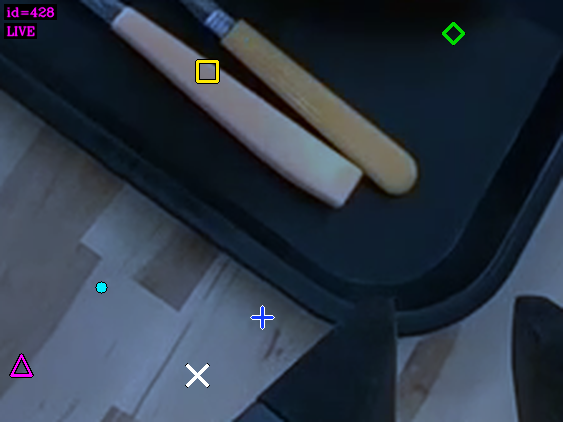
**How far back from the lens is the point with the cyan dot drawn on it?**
30.8 centimetres

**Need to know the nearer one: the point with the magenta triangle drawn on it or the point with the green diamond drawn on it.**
the point with the magenta triangle drawn on it

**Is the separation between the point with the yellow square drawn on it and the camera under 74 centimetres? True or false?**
true

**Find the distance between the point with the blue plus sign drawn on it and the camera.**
32.2 centimetres

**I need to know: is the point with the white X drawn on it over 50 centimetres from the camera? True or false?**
false

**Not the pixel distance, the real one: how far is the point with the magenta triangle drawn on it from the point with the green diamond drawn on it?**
22.6 centimetres

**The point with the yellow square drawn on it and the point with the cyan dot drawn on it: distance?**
9.0 centimetres

